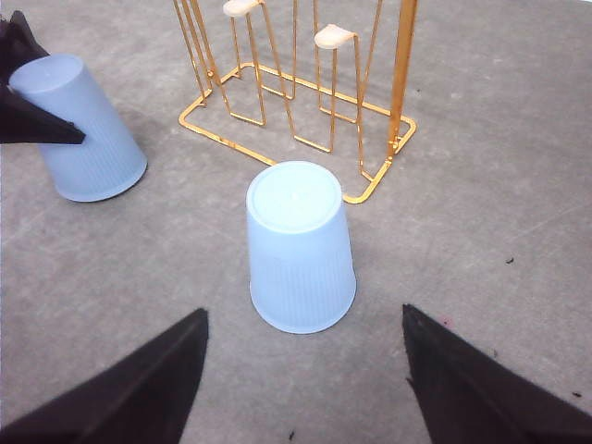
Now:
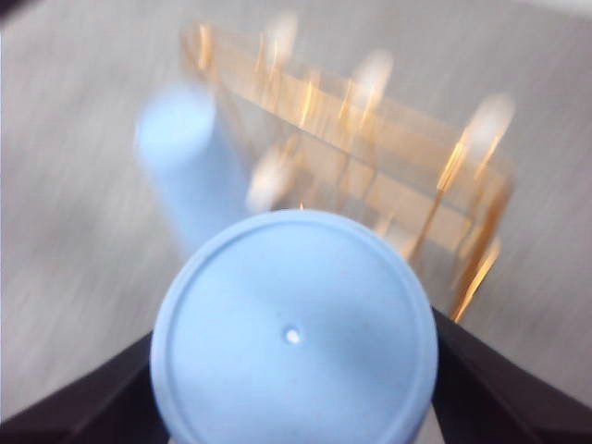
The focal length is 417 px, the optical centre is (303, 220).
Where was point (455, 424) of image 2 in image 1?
on the gripper
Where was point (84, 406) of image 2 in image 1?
on the gripper
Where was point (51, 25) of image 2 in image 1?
out of view
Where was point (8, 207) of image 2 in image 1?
out of view
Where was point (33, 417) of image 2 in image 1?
on the gripper
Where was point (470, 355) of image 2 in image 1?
on the gripper
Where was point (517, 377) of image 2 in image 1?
on the gripper
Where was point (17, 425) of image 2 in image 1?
on the gripper
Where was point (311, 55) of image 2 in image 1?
out of view
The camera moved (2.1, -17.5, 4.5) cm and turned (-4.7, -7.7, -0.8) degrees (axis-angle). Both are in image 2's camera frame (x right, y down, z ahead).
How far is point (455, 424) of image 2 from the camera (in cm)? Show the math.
Match in image 1: it moves with the camera, so can't triangulate
Depth ≈ 9.7 cm
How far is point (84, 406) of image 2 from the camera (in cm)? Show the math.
Match in image 1: it moves with the camera, so can't triangulate
Depth ≈ 7.4 cm
